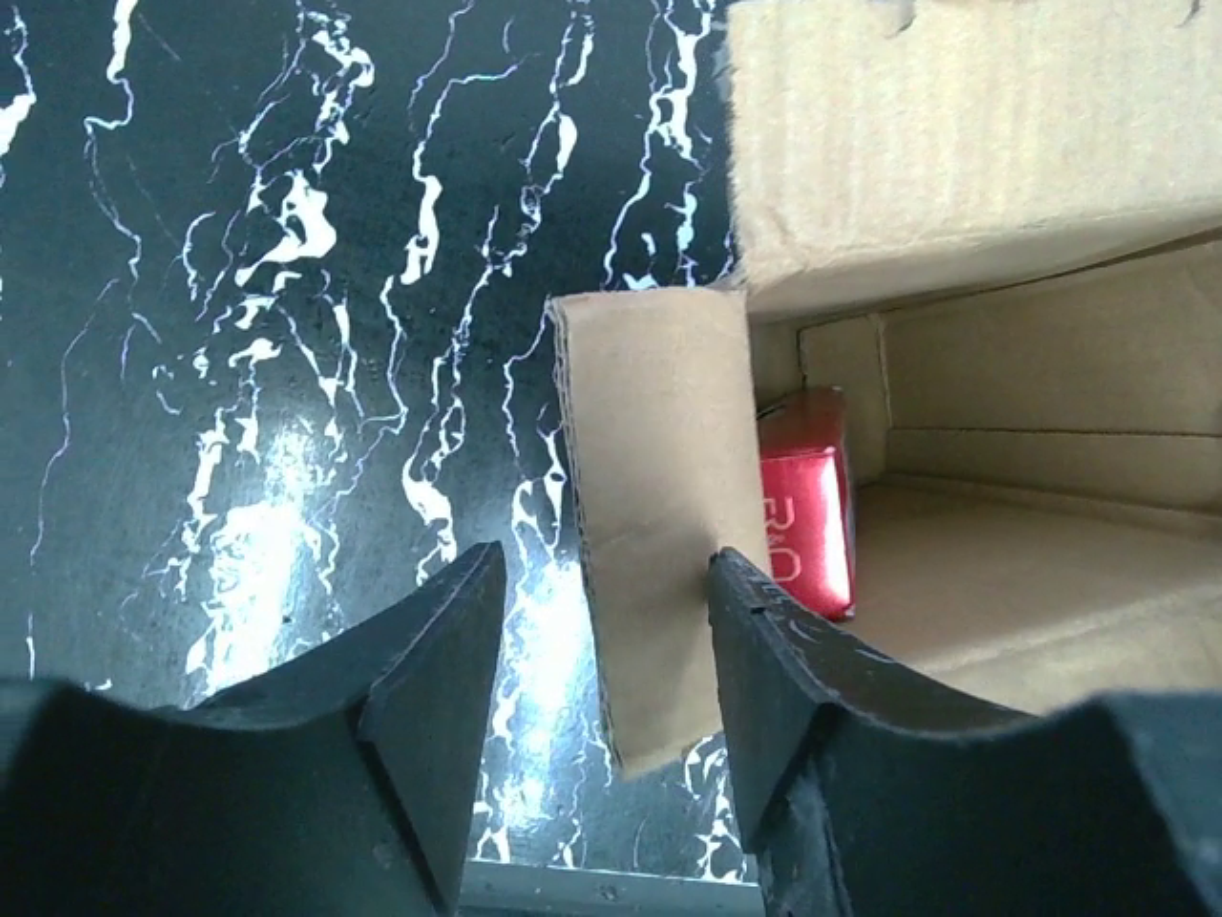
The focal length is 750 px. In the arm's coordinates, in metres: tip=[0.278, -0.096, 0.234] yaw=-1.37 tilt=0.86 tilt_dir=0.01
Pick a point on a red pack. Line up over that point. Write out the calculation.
Red pack: at (804, 459)
Going straight down, the gripper lands at: (604, 562)
Error right in the picture ≈ 0.062 m
Error up in the picture ≈ 0.020 m
Picture right, in the arm's axes = (cos(yaw), sin(yaw)) = (cos(-1.37), sin(-1.37)) = (0.199, -0.980)
Picture up, in the arm's axes = (-sin(yaw), cos(yaw)) = (0.980, 0.199)
Move = error right × picture right + error up × picture up = 0.062 × (0.199, -0.980) + 0.020 × (0.980, 0.199) = (0.032, -0.057) m
Target = tip + move = (0.278, -0.096) + (0.032, -0.057) = (0.310, -0.153) m
Length of the move = √(0.032² + (-0.057)²) = 0.065 m
Lined up already (within 0.02 m)? 0.065 ≥ 0.02, so no
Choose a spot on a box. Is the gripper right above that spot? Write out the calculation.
Box: at (944, 161)
Going straight down, the gripper lands at: (604, 562)
Error right in the picture ≈ 0.076 m
Error up in the picture ≈ 0.088 m
Picture right, in the arm's axes = (cos(yaw), sin(yaw)) = (cos(-1.37), sin(-1.37)) = (0.199, -0.980)
Picture up, in the arm's axes = (-sin(yaw), cos(yaw)) = (0.980, 0.199)
Move = error right × picture right + error up × picture up = 0.076 × (0.199, -0.980) + 0.088 × (0.980, 0.199) = (0.101, -0.057) m
Target = tip + move = (0.278, -0.096) + (0.101, -0.057) = (0.379, -0.153) m
Length of the move = √(0.101² + (-0.057)²) = 0.116 m
Lined up (within 0.02 m)? 0.116 ≥ 0.02, so no
